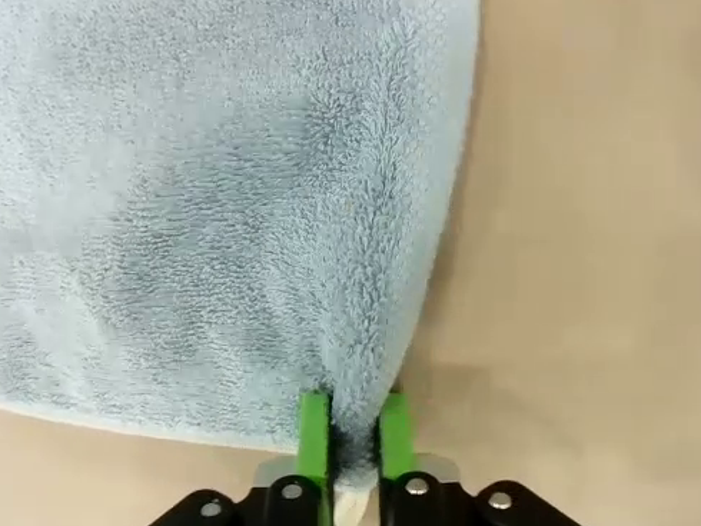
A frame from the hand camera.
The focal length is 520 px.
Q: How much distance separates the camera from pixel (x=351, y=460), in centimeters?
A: In this image, the depth of pixel (x=351, y=460) is roughly 15 centimeters.
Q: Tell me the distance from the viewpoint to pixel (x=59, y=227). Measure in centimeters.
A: Pixel (x=59, y=227) lies at roughly 15 centimeters from the camera.
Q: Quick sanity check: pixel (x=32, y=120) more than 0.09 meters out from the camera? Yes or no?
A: Yes.
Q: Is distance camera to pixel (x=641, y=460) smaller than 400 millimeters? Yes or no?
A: Yes.
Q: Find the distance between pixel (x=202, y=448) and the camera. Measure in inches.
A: The distance between the lens and pixel (x=202, y=448) is 7 inches.
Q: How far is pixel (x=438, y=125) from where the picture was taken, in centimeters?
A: From where the picture was taken, pixel (x=438, y=125) is about 13 centimeters away.
